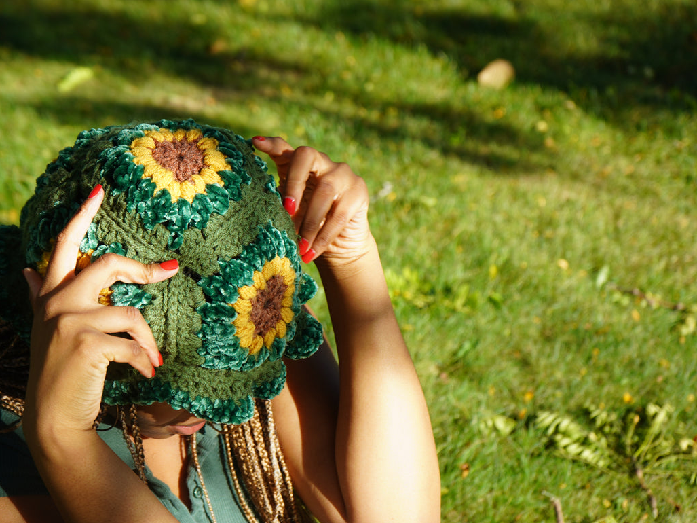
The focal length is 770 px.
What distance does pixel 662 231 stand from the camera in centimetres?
407

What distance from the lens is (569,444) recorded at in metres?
2.86

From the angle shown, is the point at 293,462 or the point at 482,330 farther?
the point at 482,330

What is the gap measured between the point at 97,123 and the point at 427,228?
2095 millimetres

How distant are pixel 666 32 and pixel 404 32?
1.93m

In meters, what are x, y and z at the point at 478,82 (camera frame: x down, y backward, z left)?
(-1.21, -5.18, -0.87)

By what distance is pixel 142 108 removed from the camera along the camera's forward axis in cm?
478

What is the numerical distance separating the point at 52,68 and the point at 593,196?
11.8 ft

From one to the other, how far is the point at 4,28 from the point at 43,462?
501cm

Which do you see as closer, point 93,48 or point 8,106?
point 8,106

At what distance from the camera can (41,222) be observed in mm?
1404

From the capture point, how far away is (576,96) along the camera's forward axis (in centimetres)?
513

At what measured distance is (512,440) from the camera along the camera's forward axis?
2.88 metres

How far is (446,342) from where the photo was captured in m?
3.26

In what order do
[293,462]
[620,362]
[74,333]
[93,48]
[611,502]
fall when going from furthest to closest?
[93,48] > [620,362] > [611,502] > [293,462] > [74,333]

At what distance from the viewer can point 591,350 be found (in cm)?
328

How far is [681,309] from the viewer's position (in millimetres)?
3558

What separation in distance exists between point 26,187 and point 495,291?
2.38 metres

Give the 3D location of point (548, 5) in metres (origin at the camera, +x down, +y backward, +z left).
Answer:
(-2.00, -6.02, -1.56)

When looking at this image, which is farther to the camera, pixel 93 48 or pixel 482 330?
pixel 93 48

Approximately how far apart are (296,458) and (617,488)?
4.45 feet

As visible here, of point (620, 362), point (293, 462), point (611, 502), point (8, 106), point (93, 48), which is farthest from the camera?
point (93, 48)

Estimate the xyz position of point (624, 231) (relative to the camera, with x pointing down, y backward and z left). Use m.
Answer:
(-0.15, -4.04, -1.44)
